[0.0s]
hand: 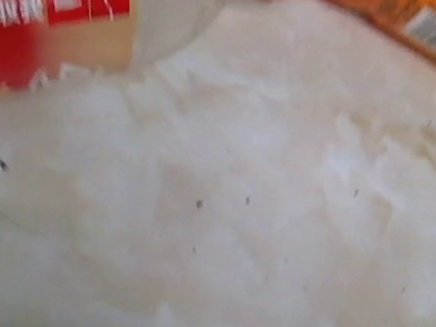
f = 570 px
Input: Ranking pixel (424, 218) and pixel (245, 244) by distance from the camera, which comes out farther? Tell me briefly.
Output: Probably pixel (424, 218).
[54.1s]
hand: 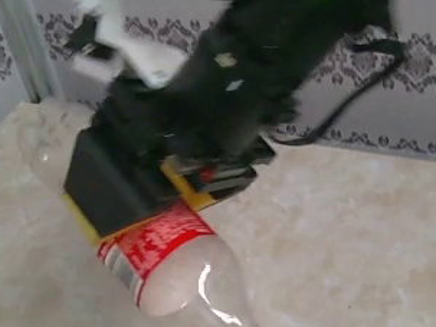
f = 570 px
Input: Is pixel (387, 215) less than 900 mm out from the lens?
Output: yep
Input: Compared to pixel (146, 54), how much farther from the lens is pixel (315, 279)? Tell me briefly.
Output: It's 166 mm farther away.
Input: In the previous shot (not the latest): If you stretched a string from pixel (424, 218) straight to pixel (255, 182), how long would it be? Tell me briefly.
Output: roughly 76 mm
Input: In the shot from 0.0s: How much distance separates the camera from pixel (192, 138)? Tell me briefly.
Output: Depth: 200 mm.
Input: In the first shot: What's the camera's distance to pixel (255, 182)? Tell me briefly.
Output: I'd estimate 202 mm.
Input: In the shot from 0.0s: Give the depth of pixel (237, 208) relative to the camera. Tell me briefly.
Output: Close to 195 mm.
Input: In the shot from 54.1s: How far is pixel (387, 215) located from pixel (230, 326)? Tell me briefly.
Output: Estimated: 307 mm.
